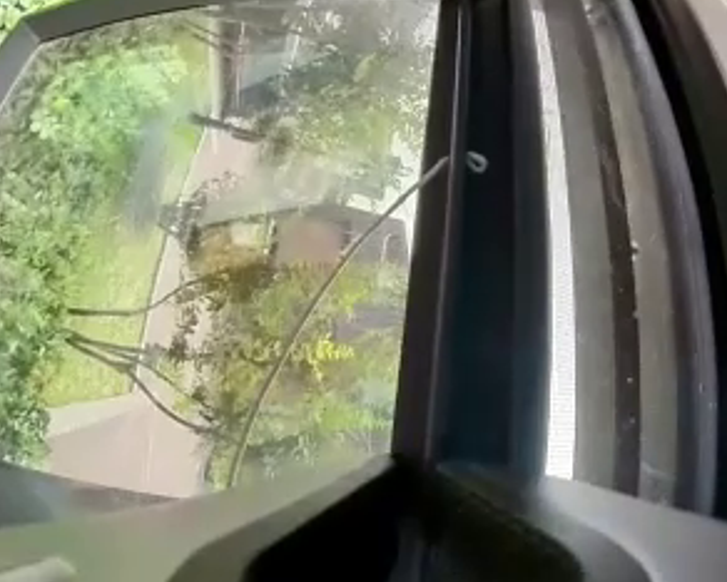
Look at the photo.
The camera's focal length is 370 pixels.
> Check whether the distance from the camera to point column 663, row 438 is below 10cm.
no
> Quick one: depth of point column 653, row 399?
17.4cm
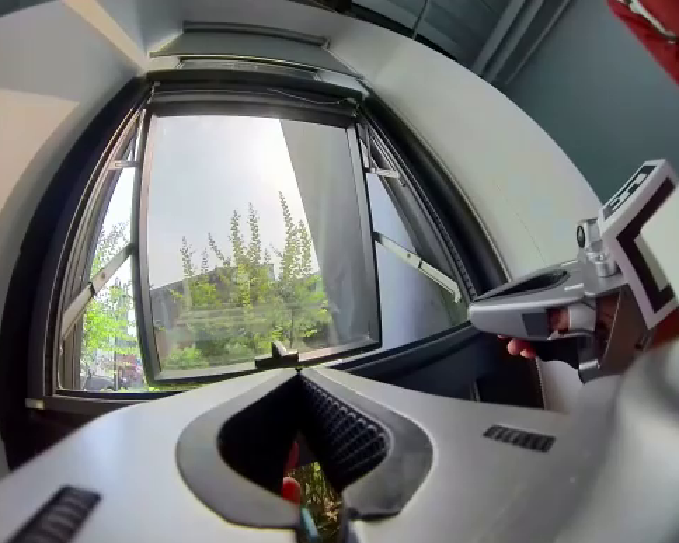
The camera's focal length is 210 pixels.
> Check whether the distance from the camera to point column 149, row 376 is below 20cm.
no
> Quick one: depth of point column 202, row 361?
47.0cm
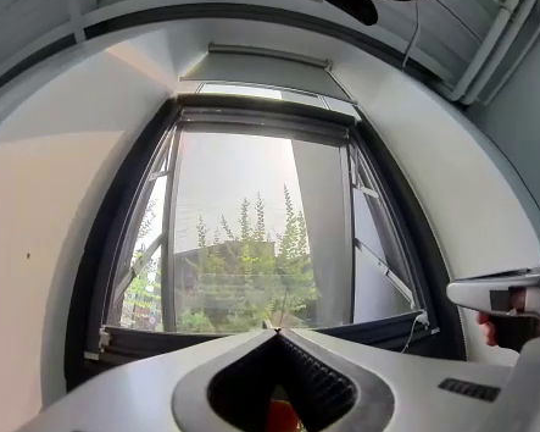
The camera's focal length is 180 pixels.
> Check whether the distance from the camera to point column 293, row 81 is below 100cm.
yes
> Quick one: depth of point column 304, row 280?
64.6cm
